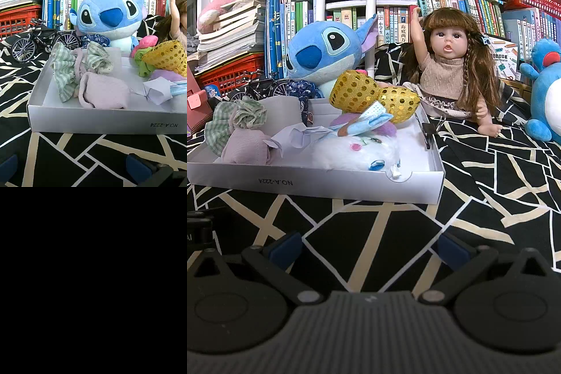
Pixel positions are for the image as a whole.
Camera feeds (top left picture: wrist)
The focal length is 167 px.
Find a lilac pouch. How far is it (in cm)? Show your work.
Location: (104, 92)
Edges: (79, 88), (129, 95)
Size in pixels = sqrt((129 - 79)**2 + (95 - 88)**2) = 50 px
Physical size ~ 5.8 cm
Distance = focal length * physical size / size in pixels = 167 * 5.8 / 50 = 19.4 cm
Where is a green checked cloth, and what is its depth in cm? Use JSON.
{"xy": [67, 73], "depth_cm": 19.5}
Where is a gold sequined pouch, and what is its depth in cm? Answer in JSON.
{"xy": [171, 57], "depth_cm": 21.7}
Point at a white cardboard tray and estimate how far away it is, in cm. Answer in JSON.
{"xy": [129, 122], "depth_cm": 16.6}
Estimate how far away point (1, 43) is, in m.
0.371
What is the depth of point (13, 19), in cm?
35.9
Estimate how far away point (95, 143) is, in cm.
16.9
